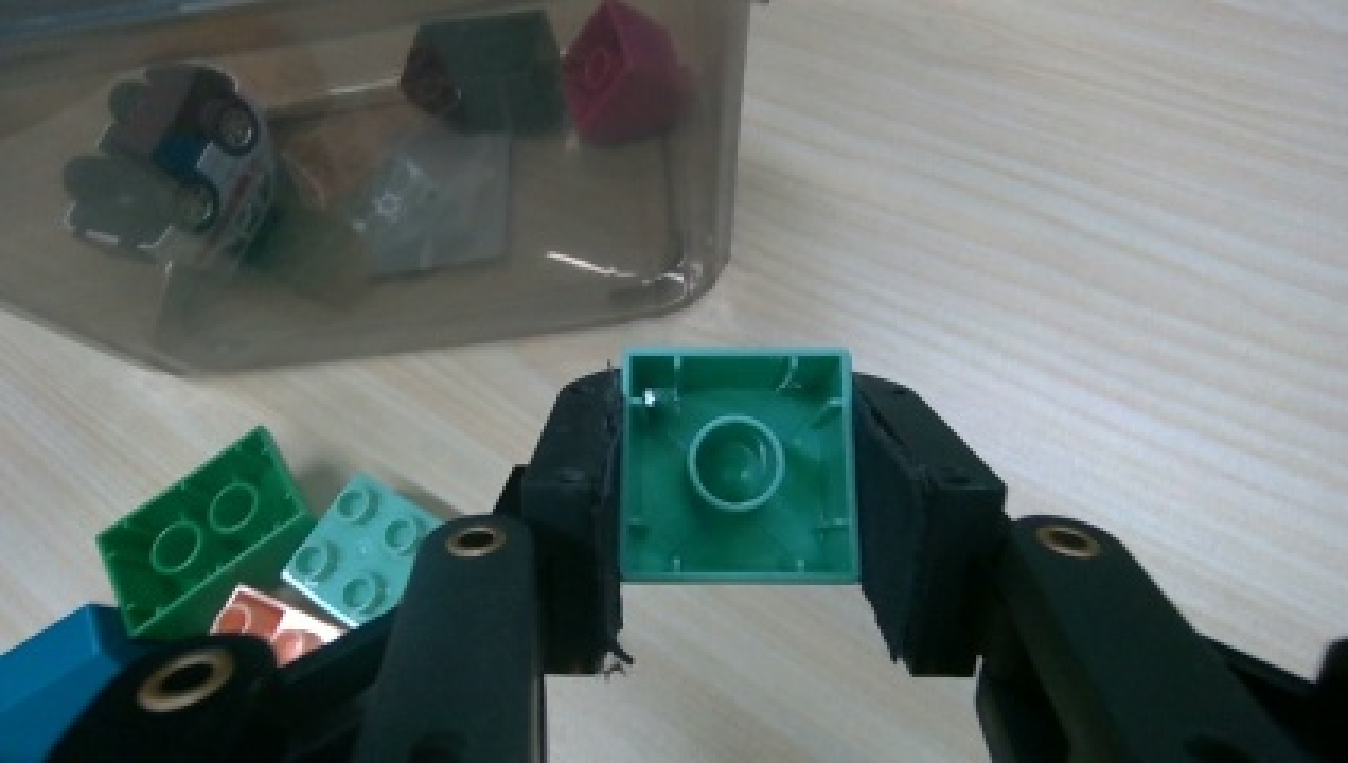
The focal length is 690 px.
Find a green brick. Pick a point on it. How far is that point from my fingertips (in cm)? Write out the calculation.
Where the fingertips would meet: at (727, 421), depth ≈ 11.2 cm
Green brick: at (735, 516), depth ≈ 9.1 cm
Forward = object depth − fingertip depth = 9.1 − 11.2 = -2.1 cm
Right of the fingertips ≈ 0.0 cm
Down from the fingertips ≈ 1.1 cm
Distance = √(forward² + right² + down²) = √((-2.1)² + 0.0² + 1.1²) = 2.4 cm
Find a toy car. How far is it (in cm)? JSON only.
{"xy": [176, 185], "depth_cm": 13.2}
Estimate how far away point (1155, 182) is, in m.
0.215
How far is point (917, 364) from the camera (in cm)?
19.8
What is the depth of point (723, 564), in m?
0.090
